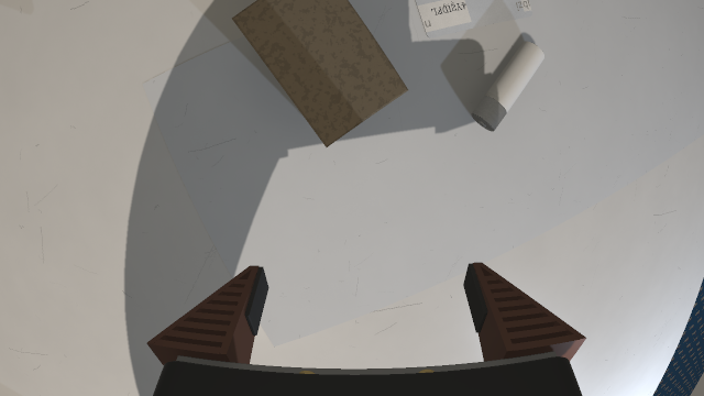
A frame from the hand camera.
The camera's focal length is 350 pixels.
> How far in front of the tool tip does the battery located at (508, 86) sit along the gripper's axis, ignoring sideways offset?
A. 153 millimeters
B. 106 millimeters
B.
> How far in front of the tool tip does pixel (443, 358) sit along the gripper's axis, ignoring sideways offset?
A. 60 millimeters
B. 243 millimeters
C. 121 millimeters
A.
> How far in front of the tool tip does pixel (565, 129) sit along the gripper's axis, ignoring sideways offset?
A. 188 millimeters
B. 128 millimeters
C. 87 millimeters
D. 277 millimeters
B.
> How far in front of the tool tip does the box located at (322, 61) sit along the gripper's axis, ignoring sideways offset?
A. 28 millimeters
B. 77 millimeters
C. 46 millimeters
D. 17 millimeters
A.
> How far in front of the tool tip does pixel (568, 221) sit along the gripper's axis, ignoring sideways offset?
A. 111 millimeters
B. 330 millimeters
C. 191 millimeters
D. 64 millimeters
A.
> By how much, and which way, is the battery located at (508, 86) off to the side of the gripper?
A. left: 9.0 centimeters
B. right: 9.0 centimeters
B.
